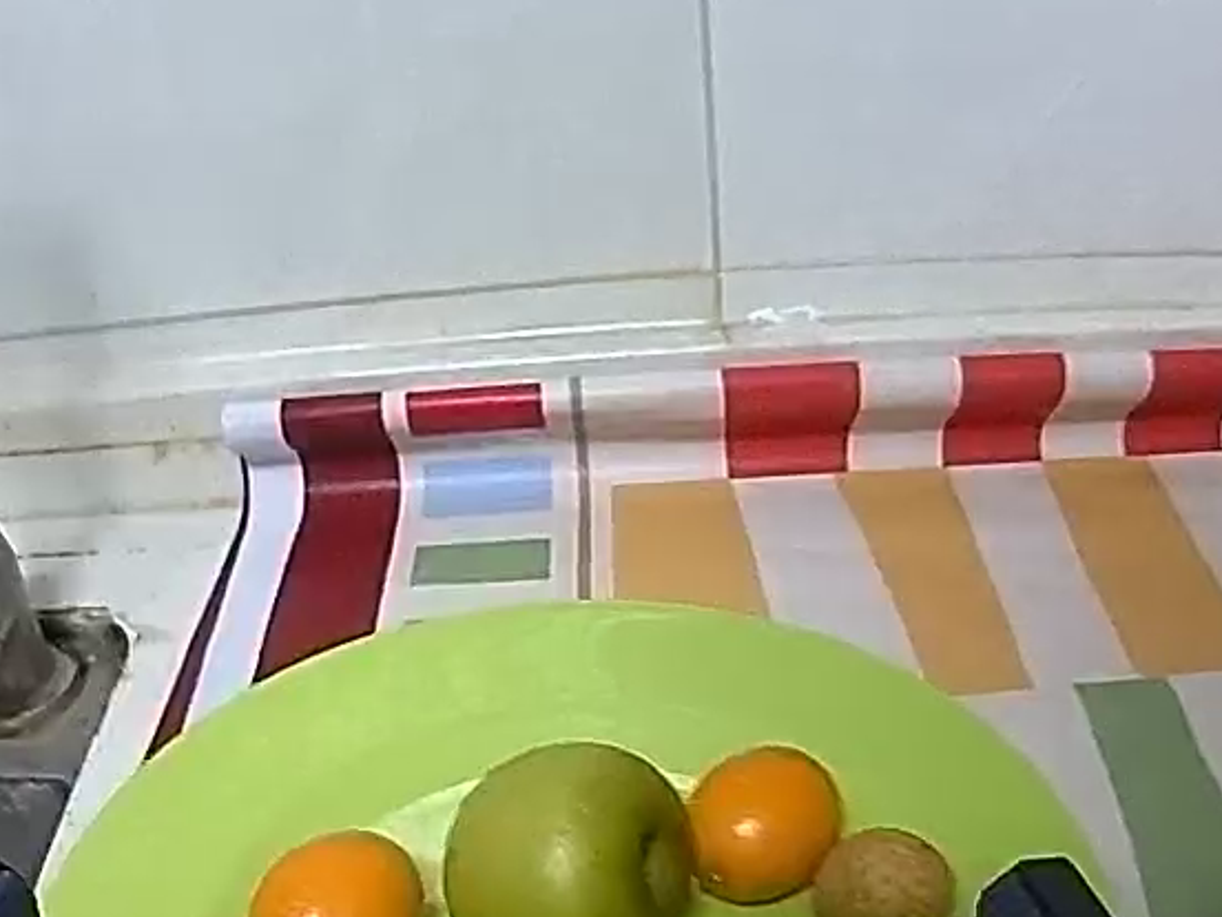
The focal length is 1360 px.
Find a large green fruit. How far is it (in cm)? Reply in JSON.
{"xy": [565, 887], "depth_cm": 23.8}
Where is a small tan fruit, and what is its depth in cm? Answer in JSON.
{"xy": [884, 878], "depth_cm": 24.8}
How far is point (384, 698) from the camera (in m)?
0.328
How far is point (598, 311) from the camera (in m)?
0.423
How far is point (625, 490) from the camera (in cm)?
42.6
